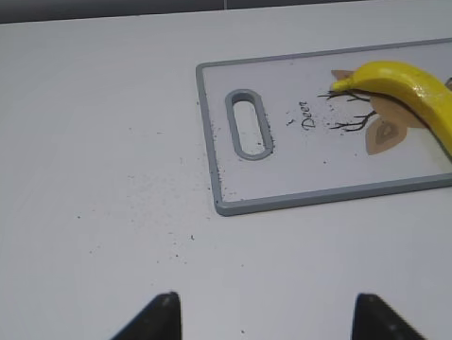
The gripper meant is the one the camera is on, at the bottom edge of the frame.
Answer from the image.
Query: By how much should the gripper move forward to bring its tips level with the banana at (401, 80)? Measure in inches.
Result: Approx. 15.9 in.
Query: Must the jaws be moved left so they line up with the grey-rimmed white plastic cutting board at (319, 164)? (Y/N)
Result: N.
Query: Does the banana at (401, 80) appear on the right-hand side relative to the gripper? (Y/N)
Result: Y.
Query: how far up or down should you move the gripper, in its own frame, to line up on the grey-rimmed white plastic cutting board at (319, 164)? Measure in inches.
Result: 1.9 in down.
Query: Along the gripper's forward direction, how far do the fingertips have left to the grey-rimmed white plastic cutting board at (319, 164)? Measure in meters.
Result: Roughly 0.341 m.
